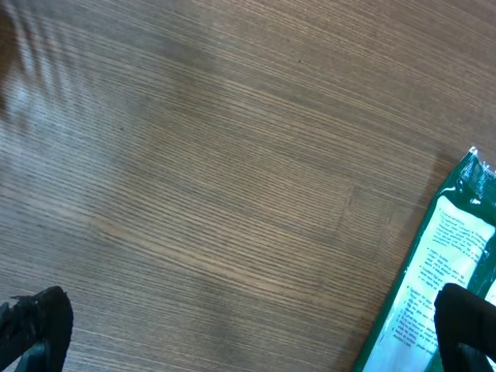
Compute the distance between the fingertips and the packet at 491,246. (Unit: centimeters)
25.2cm.

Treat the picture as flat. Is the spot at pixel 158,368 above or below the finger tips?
Below.

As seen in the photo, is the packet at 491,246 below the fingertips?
No.

